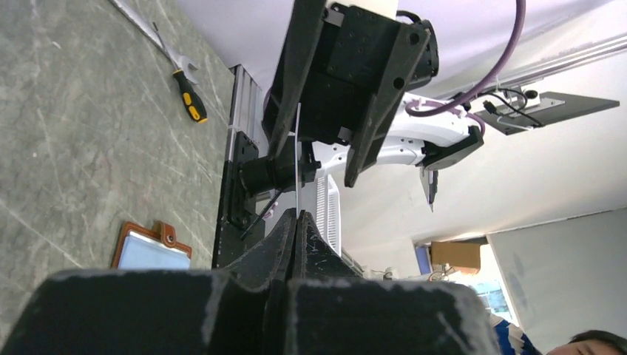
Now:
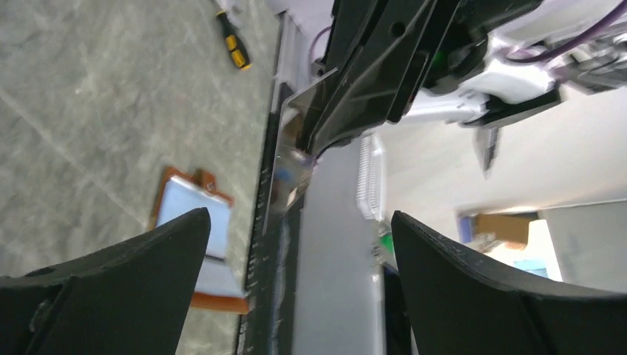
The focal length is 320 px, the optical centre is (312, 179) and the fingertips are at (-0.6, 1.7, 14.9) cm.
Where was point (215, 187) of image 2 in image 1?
[174, 238]
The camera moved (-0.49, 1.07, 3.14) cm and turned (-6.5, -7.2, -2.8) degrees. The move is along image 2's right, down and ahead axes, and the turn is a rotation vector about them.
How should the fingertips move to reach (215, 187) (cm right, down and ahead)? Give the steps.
Match in image 1: (174, 238)
Lens distortion: small
Without the rotation = (174, 238) rotated by (6.5, 7.2, 2.8) degrees = (219, 194)
Shift in y = 194 − 187 = 7 px, too small to triangulate
Depth ≈ 39.1 cm
Right of the camera = (x − centre x) × depth ÷ focal length = (215 − 312) × 39.1 ÷ 320 = -11.9 cm
Down from the camera = (y − centre y) × depth ÷ focal length = (187 − 179) × 39.1 ÷ 320 = 1.0 cm
Offset = (right, down, depth) − fingertips = (-11.9, 1.0, 39.1) − (-0.6, 1.7, 14.9) = (-11.3, -0.7, 24.2) cm
Between the fingers? no
